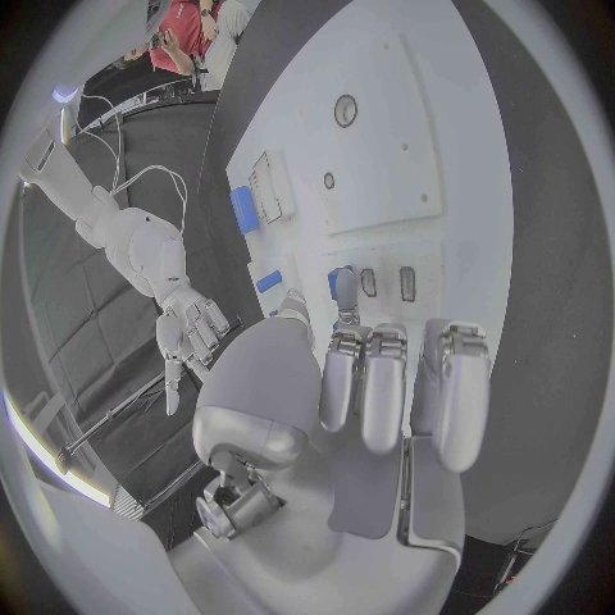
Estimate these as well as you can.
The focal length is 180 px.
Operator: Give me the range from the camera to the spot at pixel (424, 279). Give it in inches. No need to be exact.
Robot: Approximately 4 inches.
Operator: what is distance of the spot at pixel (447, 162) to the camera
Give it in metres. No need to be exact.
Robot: Approximately 0.07 metres.
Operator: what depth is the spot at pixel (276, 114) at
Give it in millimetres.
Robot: Approximately 155 millimetres.
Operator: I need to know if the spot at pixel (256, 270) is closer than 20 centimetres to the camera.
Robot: No.
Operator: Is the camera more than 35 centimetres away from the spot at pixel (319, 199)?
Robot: No.
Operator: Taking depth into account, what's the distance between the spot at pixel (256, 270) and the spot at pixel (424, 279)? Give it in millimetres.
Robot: Approximately 282 millimetres.
